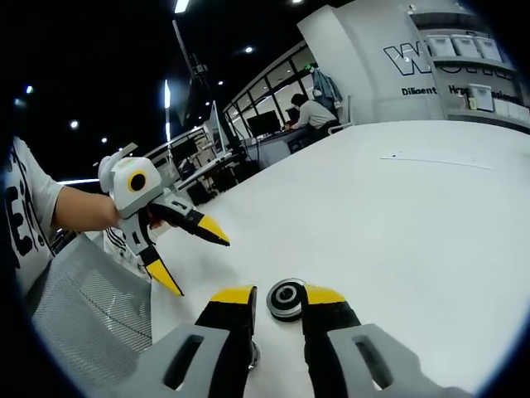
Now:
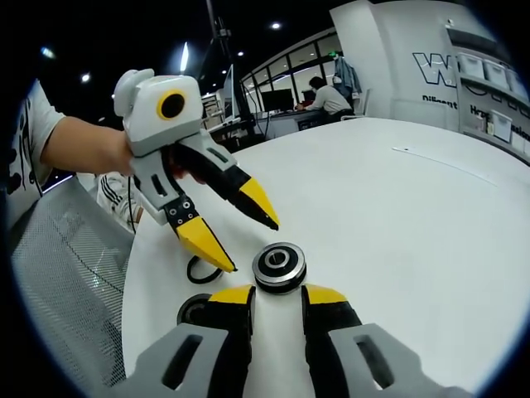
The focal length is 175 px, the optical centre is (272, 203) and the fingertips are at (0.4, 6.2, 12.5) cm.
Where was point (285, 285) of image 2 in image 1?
[294, 315]
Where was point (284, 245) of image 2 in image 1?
[291, 280]
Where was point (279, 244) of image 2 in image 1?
[286, 280]
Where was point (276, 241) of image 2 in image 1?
[283, 278]
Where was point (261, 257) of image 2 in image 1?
[272, 294]
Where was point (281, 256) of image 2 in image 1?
[290, 291]
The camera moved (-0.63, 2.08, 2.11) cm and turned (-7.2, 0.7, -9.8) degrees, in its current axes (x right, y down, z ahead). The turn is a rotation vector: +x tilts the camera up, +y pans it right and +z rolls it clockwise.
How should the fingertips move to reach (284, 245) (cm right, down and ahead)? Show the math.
Match in image 1: (291, 280)
Lens distortion: too large to triangulate
Estimated depth ≈ 14.2 cm
Right of the camera = (x − centre x) × depth / focal length = (284 − 272) × 14.2 / 175 = 1.0 cm
Down from the camera = (y − centre y) × depth / focal length = (245 − 203) × 14.2 / 175 = 3.4 cm
From the fingertips = (right, down, depth) − fingertips = (1.0, 3.4, 14.2) − (0.4, 6.2, 12.5) = (0.6, -2.8, 1.7) cm
Between the fingers? no
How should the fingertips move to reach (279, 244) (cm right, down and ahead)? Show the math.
Match in image 1: (286, 280)
Lens distortion: too large to triangulate
Estimated depth ≈ 14.4 cm
Right of the camera = (x − centre x) × depth / focal length = (279 − 272) × 14.4 / 175 = 0.6 cm
Down from the camera = (y − centre y) × depth / focal length = (244 − 203) × 14.4 / 175 = 3.4 cm
From the fingertips = (right, down, depth) − fingertips = (0.6, 3.4, 14.4) − (0.4, 6.2, 12.5) = (0.2, -2.8, 1.9) cm
Between the fingers? no
